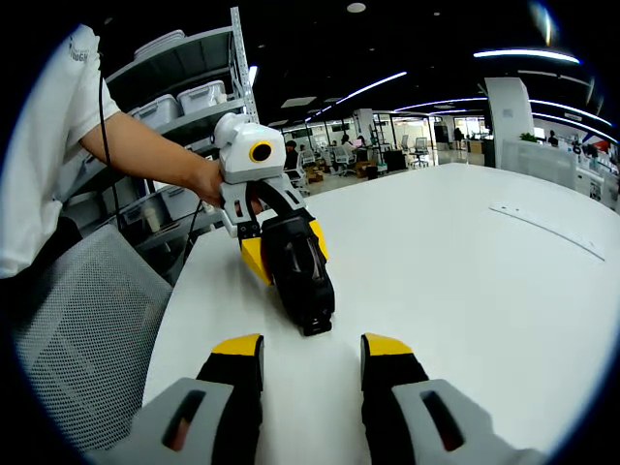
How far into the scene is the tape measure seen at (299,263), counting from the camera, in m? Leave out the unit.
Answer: 0.16
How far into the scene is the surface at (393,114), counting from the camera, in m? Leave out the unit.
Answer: 4.92
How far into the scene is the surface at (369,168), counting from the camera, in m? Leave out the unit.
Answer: 4.27
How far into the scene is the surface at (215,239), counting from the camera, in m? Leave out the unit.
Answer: 0.46
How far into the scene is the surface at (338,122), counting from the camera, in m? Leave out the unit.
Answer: 5.23
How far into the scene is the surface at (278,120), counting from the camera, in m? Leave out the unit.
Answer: 5.16
